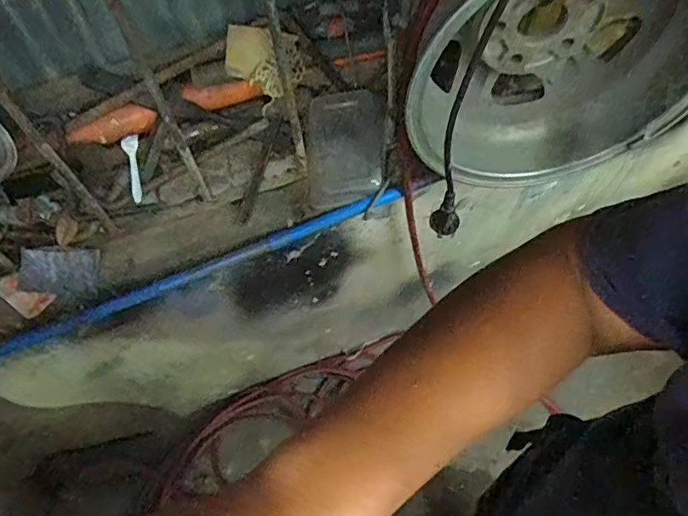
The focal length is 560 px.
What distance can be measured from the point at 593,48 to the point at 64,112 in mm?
804

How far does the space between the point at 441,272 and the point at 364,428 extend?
106.1 cm

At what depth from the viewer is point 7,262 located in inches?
31.28

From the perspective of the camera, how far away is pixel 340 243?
992 millimetres

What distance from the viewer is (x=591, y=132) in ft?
2.75

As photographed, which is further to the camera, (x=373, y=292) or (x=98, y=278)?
(x=373, y=292)

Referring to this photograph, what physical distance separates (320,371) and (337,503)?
1.25 meters

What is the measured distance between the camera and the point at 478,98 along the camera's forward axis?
804 millimetres

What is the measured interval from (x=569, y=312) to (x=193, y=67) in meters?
0.74

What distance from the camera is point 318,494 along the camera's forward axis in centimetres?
25.1

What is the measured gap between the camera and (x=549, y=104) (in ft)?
2.87

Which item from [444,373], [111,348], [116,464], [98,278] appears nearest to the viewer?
[444,373]

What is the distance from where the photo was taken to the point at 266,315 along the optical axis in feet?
3.78

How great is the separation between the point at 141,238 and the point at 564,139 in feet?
2.14

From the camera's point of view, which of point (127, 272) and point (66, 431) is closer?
point (127, 272)

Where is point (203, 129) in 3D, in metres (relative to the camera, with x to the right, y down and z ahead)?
(-0.221, -0.202, 0.886)

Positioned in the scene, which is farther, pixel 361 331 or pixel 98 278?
pixel 361 331

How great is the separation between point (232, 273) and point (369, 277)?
38.7cm

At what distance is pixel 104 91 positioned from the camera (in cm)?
87.1

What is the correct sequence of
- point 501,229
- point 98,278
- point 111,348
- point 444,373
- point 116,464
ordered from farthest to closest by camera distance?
1. point 116,464
2. point 501,229
3. point 111,348
4. point 98,278
5. point 444,373

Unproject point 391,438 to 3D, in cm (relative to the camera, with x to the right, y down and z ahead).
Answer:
(2.3, 8.8, 27.4)

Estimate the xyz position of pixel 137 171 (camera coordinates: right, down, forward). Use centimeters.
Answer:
(-31.7, -13.3, 86.1)

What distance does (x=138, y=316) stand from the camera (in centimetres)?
94.1
